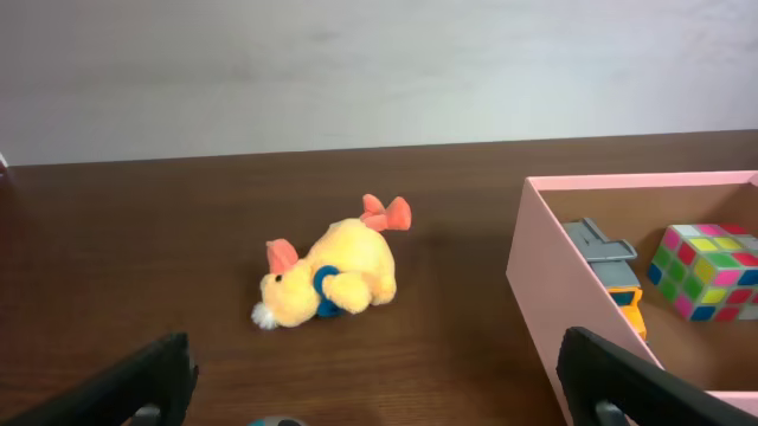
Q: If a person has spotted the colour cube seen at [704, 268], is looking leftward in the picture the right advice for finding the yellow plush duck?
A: Yes.
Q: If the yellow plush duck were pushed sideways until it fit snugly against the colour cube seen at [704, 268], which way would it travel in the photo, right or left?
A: Right.
